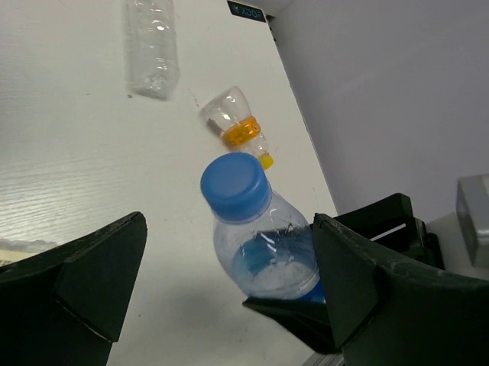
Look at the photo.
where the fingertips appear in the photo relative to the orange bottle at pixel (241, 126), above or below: below
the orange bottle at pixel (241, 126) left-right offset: 7 mm right
